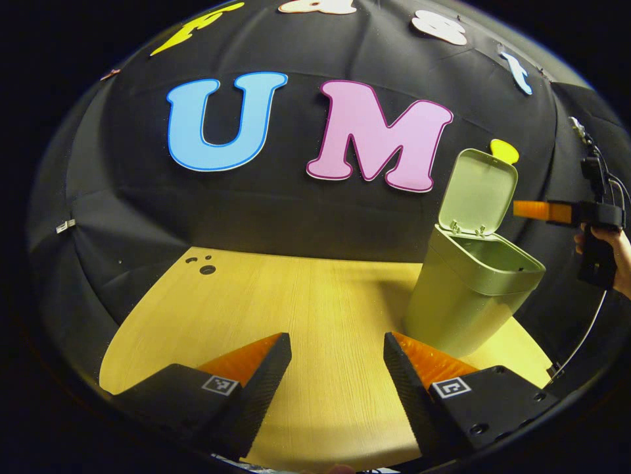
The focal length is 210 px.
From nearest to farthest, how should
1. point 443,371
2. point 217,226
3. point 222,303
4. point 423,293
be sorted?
1. point 443,371
2. point 423,293
3. point 222,303
4. point 217,226

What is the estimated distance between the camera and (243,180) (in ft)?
1.73

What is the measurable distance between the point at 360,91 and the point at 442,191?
1.243 feet

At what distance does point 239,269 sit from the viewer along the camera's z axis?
637 mm

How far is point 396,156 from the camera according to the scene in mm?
467

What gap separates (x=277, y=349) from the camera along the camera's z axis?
0.12m

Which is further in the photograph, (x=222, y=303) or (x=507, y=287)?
(x=222, y=303)

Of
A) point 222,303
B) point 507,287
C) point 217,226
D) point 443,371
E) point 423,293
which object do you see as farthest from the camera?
point 217,226

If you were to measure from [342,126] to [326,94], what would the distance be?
10.2 centimetres

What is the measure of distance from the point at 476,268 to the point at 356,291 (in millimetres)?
385

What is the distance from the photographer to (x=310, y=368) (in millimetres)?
335

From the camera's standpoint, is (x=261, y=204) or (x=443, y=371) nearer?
(x=443, y=371)

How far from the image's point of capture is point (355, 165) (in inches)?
19.73

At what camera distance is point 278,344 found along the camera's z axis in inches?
4.94

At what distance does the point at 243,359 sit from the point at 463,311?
32.2 cm

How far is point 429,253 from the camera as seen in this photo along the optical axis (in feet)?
1.27

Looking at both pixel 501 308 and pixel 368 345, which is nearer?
pixel 501 308

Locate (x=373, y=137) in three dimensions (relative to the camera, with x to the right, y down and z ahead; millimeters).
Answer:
(135, -275, 446)

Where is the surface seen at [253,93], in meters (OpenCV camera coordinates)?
(-0.154, -0.375, 0.363)

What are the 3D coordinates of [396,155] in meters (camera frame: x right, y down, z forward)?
(0.198, -0.235, 0.466)

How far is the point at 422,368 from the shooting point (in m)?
0.08

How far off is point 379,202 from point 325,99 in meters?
0.35

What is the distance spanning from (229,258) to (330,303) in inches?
15.53
